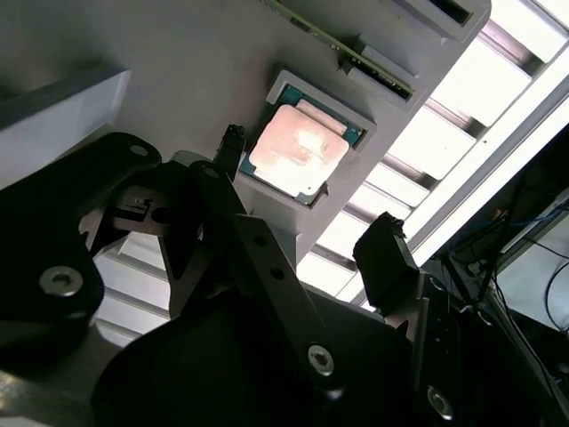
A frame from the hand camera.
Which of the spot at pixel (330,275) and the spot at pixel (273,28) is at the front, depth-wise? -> the spot at pixel (273,28)
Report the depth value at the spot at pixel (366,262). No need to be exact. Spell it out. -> fourteen centimetres
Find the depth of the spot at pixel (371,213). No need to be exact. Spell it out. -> twenty-three centimetres
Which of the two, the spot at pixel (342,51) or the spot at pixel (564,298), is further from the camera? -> the spot at pixel (564,298)
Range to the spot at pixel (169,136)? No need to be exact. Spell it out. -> twenty centimetres
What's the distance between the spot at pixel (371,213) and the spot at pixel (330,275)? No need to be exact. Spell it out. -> six centimetres
